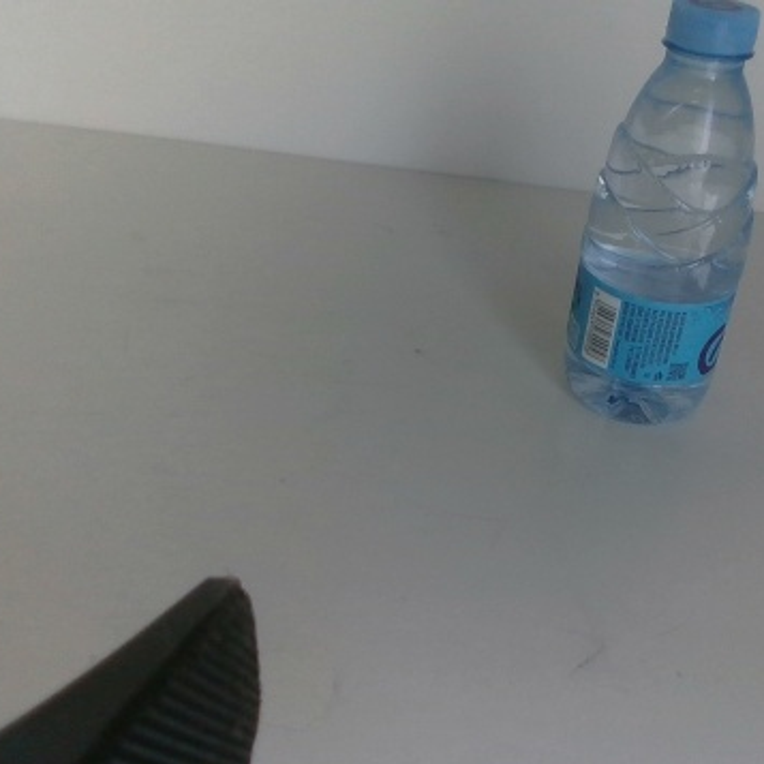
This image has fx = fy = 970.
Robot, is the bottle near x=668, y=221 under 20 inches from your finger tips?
Yes.

